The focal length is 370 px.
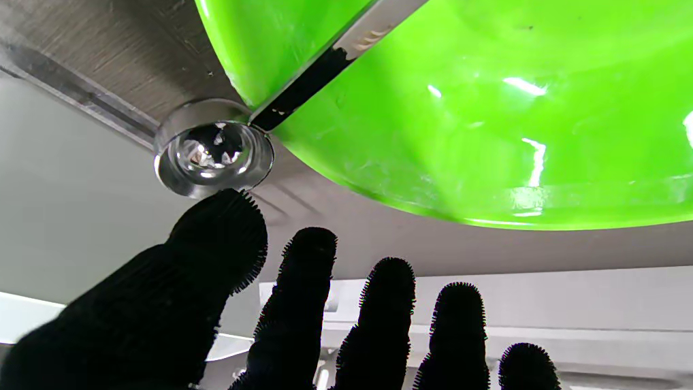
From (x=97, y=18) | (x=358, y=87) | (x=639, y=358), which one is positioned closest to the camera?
(x=358, y=87)

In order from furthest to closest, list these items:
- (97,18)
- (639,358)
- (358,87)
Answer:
(639,358)
(97,18)
(358,87)

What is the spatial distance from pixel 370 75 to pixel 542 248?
26.1 cm

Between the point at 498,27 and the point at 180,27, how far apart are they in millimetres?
116

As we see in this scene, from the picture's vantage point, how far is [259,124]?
102mm

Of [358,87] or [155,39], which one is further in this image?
[155,39]

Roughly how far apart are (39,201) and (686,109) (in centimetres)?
22.6

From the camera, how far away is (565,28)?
12.5cm

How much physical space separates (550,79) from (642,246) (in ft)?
0.77

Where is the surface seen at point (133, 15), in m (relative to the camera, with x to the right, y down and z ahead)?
(-0.081, -0.068, 0.144)

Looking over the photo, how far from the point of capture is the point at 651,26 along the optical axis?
12.0 centimetres

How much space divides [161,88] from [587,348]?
1.223 feet

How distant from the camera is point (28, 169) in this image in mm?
138

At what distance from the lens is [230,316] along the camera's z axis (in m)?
0.19

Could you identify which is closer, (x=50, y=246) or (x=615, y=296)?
(x=50, y=246)

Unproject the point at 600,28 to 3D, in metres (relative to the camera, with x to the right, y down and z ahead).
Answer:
(0.081, -0.053, 0.123)

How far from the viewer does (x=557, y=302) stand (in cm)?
34.8

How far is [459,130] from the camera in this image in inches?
5.64

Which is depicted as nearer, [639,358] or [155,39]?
[155,39]

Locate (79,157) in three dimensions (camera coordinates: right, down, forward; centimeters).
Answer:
(-11.4, -1.6, 15.7)

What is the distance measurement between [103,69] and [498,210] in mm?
184

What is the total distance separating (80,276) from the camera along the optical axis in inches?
5.30

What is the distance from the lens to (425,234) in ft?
1.04
